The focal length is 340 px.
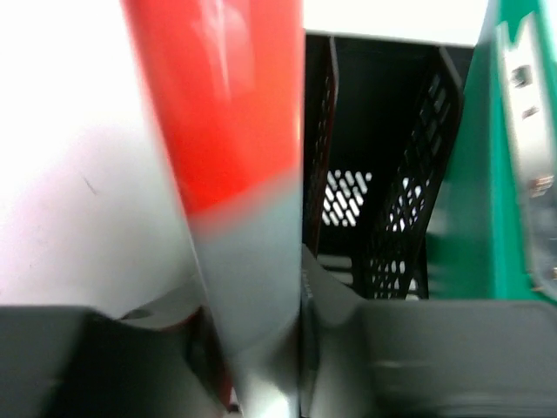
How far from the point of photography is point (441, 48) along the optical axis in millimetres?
265

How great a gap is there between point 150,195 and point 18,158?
6.43 inches

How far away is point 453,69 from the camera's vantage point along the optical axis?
0.811ft

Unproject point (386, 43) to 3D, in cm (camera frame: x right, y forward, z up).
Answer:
(8.6, 27.4, 13.8)

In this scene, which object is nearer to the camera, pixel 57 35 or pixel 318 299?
pixel 318 299

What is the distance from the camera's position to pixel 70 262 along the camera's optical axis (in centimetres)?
30.2

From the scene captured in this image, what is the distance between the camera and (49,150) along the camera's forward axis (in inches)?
10.09

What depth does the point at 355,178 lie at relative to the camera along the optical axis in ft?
1.250

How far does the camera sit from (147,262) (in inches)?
16.52

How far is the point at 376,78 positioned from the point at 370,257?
20.3cm

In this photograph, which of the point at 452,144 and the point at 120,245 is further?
the point at 120,245

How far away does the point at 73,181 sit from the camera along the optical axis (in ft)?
0.936

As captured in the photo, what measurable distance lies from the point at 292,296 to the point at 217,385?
0.118 feet

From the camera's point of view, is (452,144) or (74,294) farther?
(74,294)

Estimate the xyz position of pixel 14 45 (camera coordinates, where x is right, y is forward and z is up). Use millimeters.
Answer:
(-172, 218, 109)

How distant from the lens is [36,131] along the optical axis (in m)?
0.243

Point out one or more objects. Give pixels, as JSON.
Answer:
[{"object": "red folder", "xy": [226, 104]}]

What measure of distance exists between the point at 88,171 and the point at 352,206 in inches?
10.97
